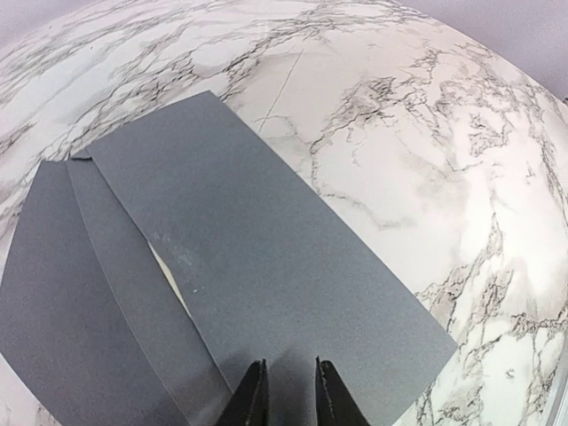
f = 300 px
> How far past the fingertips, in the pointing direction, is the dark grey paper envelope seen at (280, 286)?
40 millimeters
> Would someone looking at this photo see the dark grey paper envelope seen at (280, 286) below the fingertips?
no
